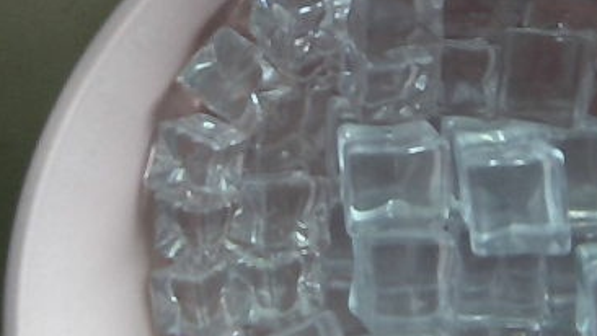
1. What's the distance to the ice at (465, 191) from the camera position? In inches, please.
7 inches or so.
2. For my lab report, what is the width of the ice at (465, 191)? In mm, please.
roughly 25 millimeters
